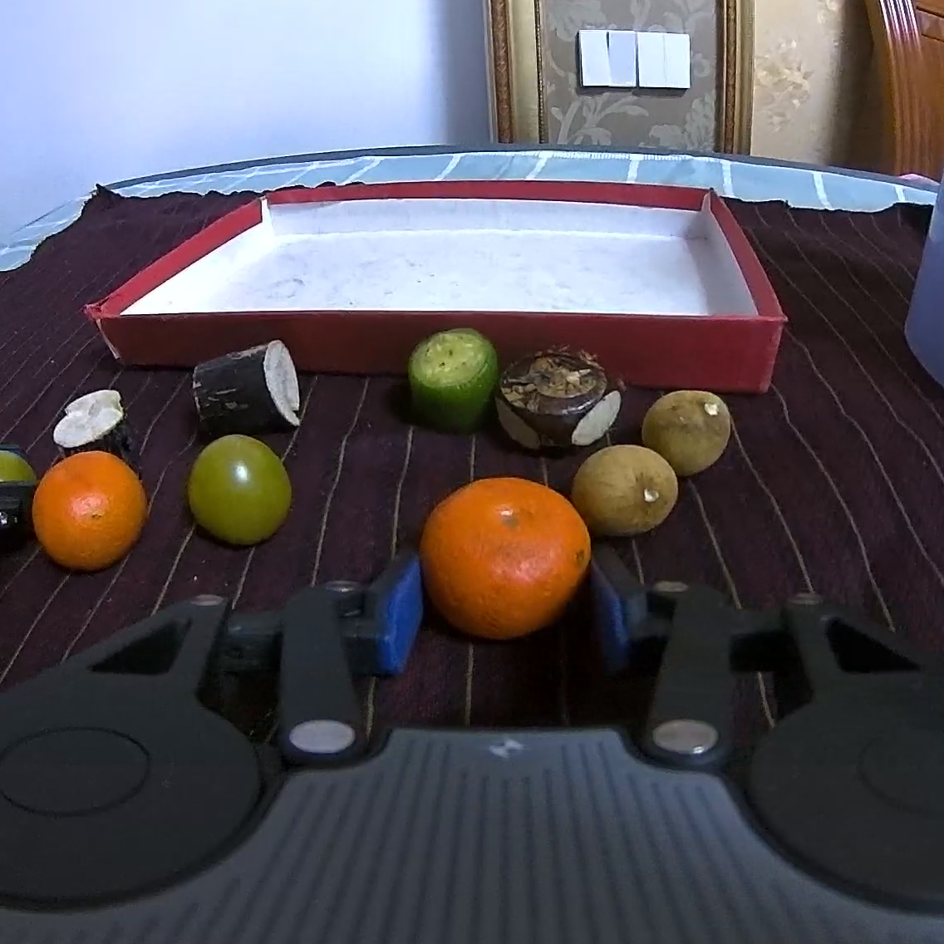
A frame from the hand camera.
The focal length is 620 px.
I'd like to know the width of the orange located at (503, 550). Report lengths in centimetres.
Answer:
3.8 cm
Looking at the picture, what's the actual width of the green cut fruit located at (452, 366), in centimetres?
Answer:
3.2 cm
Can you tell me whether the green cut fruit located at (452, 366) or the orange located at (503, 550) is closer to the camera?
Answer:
the orange
